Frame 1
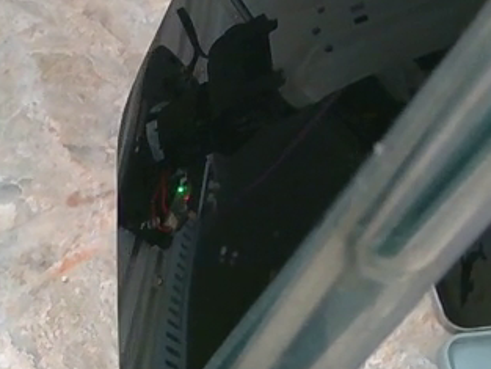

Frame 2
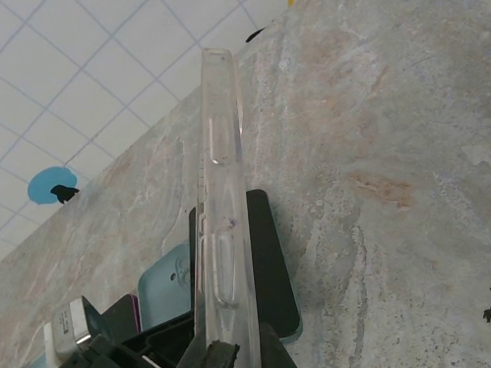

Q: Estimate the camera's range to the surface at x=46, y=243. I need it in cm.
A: 57.3
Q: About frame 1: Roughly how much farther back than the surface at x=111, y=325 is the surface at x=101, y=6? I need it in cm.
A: 13.8
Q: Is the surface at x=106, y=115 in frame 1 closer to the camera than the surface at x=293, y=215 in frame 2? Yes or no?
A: No.
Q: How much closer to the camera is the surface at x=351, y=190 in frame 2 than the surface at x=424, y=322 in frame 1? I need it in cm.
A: 5.8
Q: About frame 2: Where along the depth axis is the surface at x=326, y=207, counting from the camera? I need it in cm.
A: 30.4
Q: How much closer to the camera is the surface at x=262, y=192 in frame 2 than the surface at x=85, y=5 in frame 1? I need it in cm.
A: 14.0
